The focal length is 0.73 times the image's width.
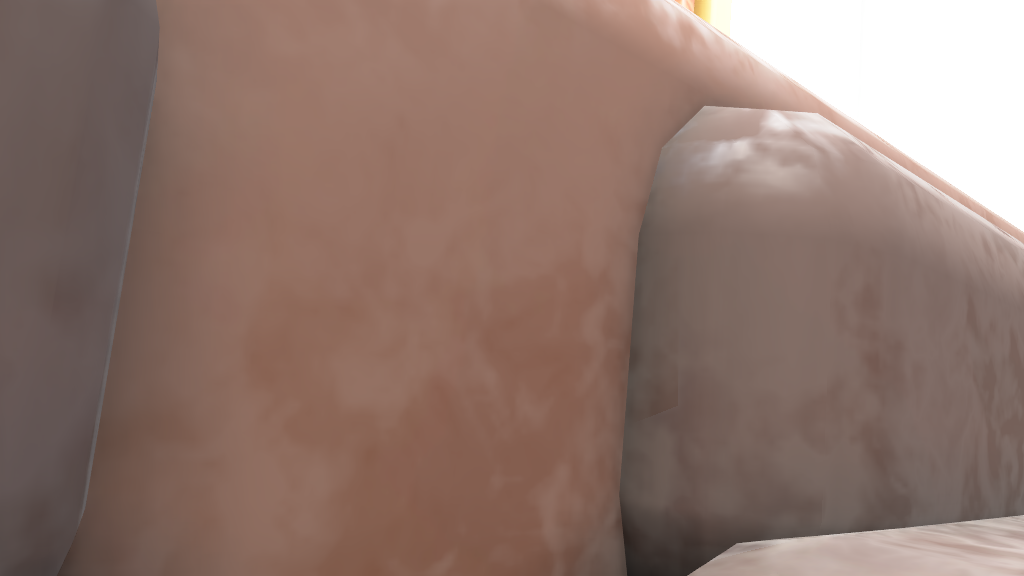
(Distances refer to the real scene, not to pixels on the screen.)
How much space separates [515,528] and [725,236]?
0.478 feet

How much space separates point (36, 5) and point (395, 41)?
0.135 metres

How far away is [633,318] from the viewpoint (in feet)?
1.087

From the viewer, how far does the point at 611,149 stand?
327 mm

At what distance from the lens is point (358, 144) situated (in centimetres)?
24.5

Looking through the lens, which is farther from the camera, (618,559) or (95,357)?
(618,559)

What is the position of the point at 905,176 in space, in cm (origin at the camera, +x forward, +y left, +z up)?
(38.3, -20.0, 5.7)

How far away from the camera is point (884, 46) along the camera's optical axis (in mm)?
2625

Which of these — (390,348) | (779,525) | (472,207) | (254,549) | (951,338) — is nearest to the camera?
(254,549)

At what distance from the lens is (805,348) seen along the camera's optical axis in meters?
0.307

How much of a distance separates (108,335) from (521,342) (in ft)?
0.505

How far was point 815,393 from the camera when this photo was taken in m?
0.304

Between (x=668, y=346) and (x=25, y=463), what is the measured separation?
0.239m

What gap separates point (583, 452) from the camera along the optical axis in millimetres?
308

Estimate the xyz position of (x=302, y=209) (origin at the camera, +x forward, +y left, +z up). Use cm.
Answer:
(23.2, 6.4, 2.4)

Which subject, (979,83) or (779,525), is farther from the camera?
(979,83)

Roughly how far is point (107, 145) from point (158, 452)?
0.087 m

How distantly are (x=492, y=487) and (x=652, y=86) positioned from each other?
7.64 inches

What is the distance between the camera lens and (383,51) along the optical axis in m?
0.253

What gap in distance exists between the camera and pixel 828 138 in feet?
1.142

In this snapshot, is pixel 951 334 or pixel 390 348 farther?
pixel 951 334

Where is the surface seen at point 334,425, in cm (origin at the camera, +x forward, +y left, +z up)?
(23.6, 5.5, -4.3)

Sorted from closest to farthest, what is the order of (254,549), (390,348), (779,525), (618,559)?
(254,549), (390,348), (779,525), (618,559)
